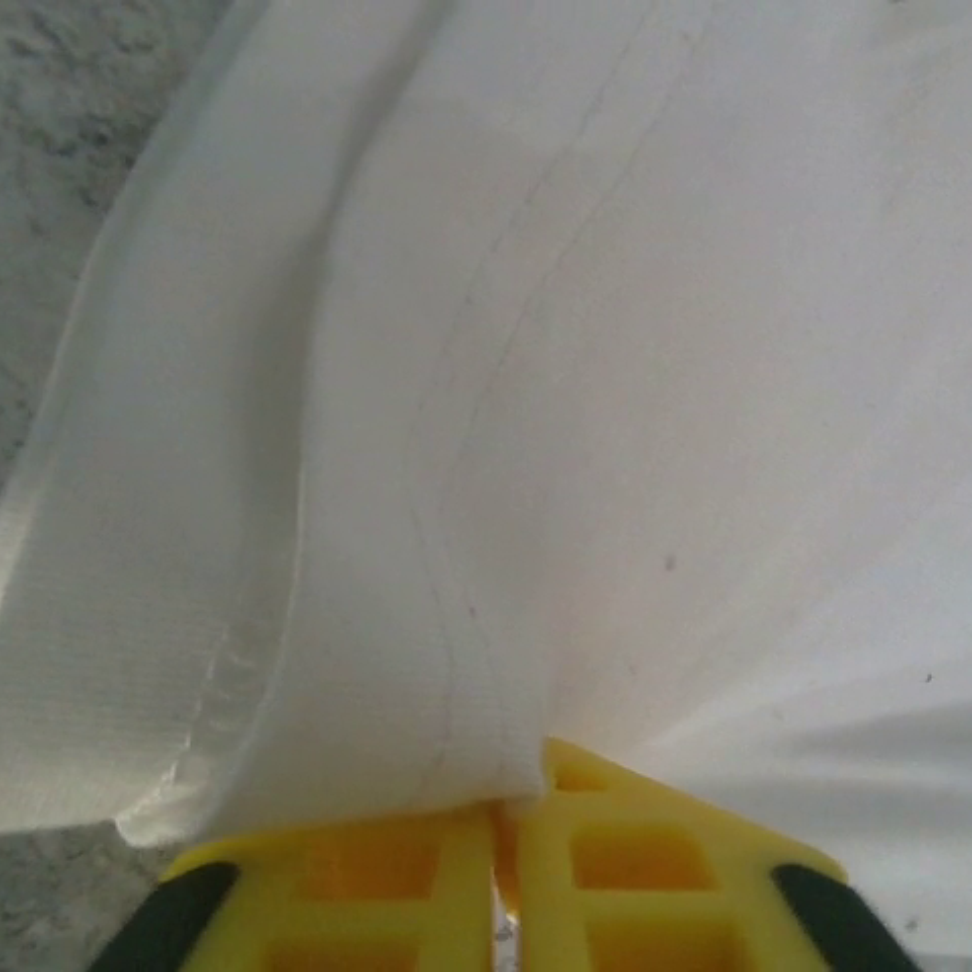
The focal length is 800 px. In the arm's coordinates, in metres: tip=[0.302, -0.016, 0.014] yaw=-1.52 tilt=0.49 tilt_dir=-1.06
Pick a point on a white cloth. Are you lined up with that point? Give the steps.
White cloth: at (618, 375)
Where the gripper would land: (468, 743)
Gap right in the picture ~ 0.021 m
Gap up in the picture ~ 0.046 m
Picture right, in the arm's axes = (cos(yaw), sin(yaw)) = (cos(-1.52), sin(-1.52)) = (0.051, -0.999)
Picture up, in the arm's axes = (-sin(yaw), cos(yaw)) = (0.999, 0.051)
Move = gap right * picture right + gap up * picture up = 0.021 * (0.051, -0.999) + 0.046 * (0.999, 0.051) = (0.047, -0.019) m
New position = tip + move = (0.302, -0.016) + (0.047, -0.019) = (0.349, -0.035) m
Distance to move = sqrt(0.047**2 + (-0.019)**2) = 0.051 m
Lined up (within 0.02 m)? 0.051 >= 0.02, so no
